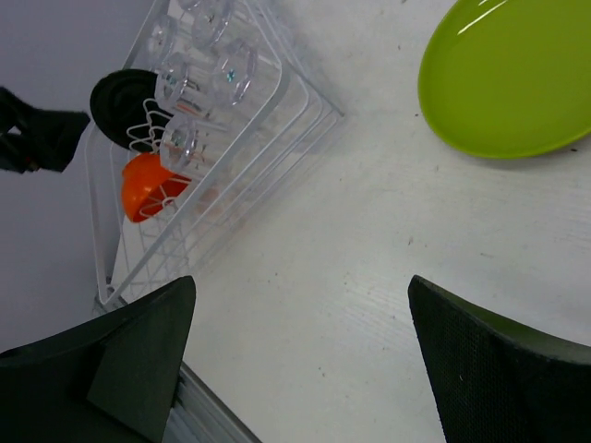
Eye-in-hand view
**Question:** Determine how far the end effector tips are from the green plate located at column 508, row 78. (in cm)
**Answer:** around 23.0 cm

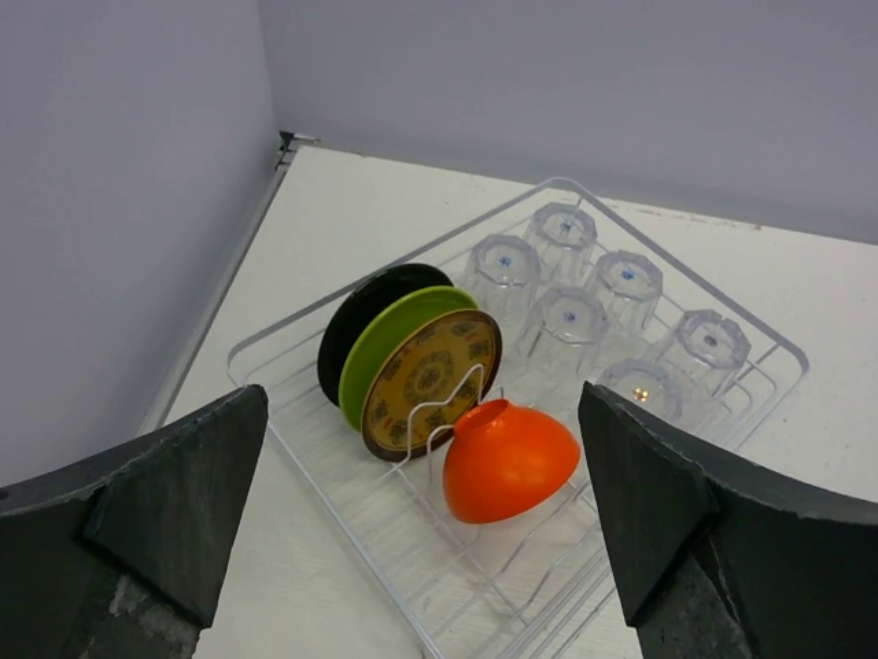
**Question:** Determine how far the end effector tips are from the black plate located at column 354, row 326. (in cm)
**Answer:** around 28.5 cm

